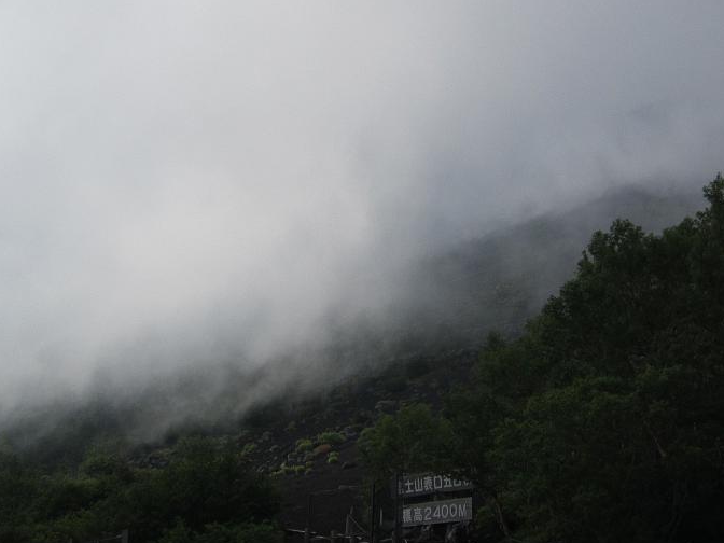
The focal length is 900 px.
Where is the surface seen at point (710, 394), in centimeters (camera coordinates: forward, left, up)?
(2296, -868, -306)

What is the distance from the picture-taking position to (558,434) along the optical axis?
21.6 metres

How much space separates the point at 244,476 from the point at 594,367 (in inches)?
570

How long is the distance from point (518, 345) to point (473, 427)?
5.89 metres

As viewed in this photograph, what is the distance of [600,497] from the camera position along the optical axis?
70.8 ft

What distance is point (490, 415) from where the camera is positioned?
30674mm

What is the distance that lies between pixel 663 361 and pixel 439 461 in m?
9.00

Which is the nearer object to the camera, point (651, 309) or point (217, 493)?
point (651, 309)

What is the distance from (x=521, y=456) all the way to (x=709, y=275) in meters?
6.98

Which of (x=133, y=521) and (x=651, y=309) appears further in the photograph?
(x=133, y=521)

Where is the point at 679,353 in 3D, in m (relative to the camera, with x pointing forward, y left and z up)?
(23.86, -8.23, -2.13)

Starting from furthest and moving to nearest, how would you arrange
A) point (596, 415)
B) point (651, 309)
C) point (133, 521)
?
point (133, 521) > point (651, 309) > point (596, 415)

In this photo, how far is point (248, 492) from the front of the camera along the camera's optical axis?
3323cm

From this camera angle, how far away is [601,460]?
21.4 meters

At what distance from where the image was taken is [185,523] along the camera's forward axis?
31036 millimetres

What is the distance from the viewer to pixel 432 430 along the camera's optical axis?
1509 inches

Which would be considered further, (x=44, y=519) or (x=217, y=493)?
(x=44, y=519)

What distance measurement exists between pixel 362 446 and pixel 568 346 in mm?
21293

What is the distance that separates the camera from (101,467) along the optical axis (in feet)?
219

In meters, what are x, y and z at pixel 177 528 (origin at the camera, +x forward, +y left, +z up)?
(27.77, 5.67, -7.86)

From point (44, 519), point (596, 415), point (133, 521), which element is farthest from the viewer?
point (44, 519)

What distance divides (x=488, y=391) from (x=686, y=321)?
1005 cm

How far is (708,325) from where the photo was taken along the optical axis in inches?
965
